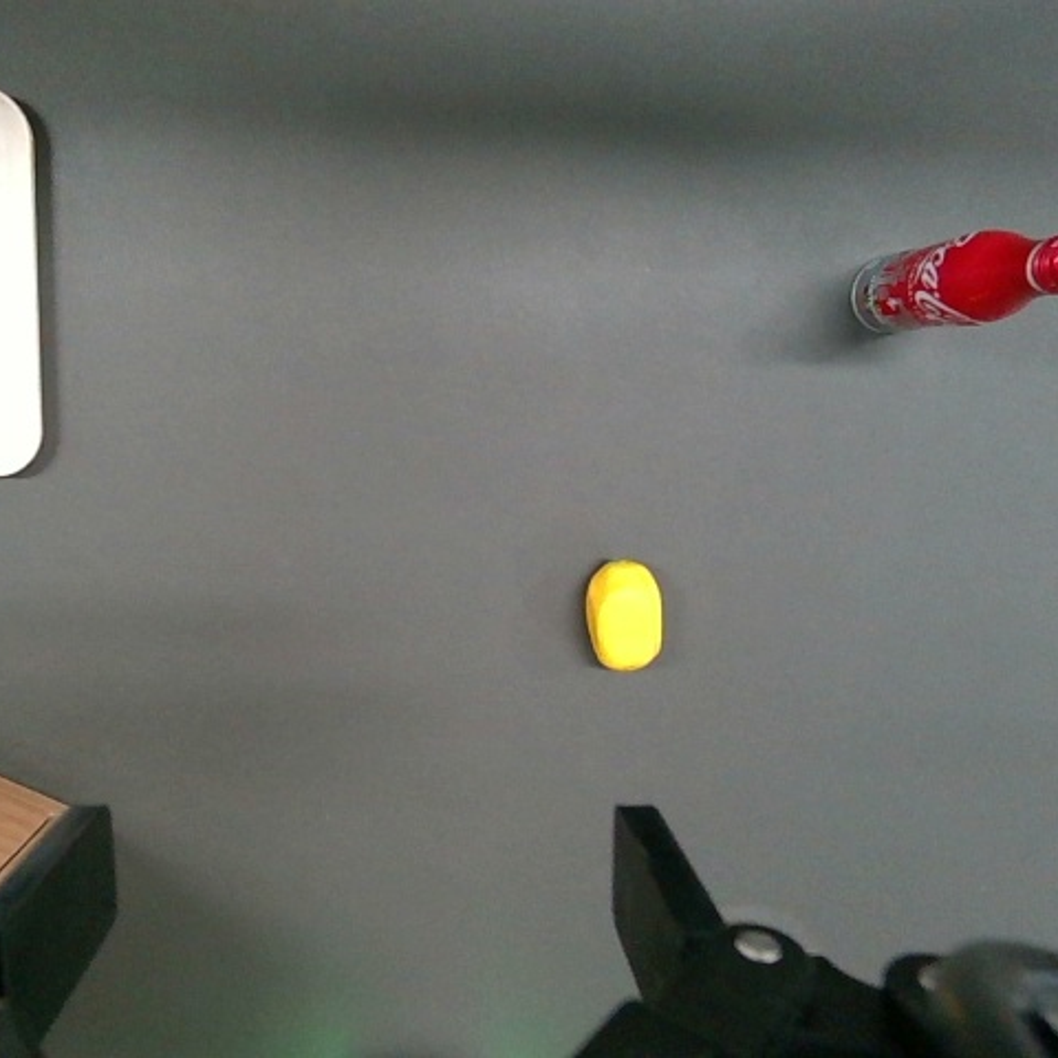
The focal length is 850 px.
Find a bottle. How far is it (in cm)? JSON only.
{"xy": [966, 281], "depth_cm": 46.0}
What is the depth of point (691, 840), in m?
0.657
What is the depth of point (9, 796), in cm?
64.6
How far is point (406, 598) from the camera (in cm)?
62.8
